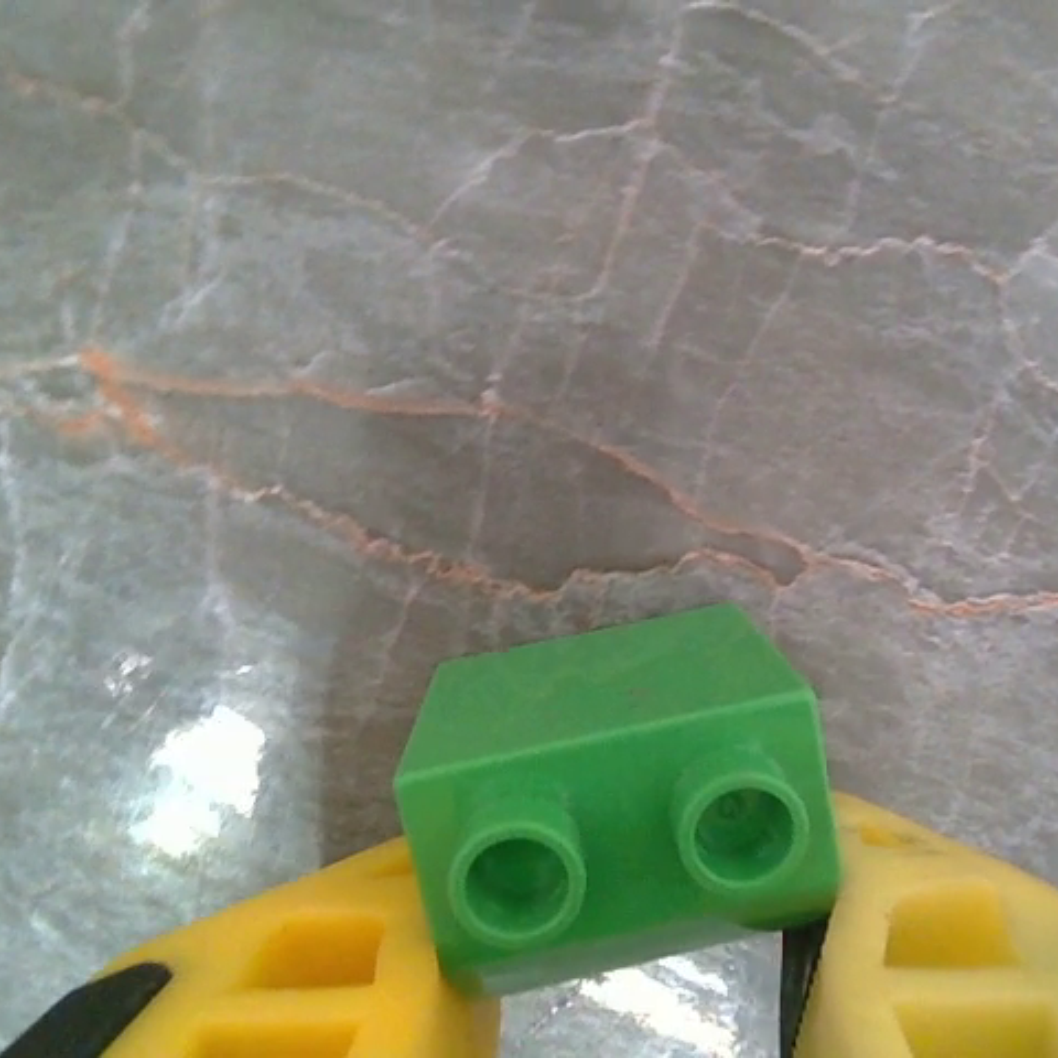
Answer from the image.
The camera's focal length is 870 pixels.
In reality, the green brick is 0.03 meters wide.
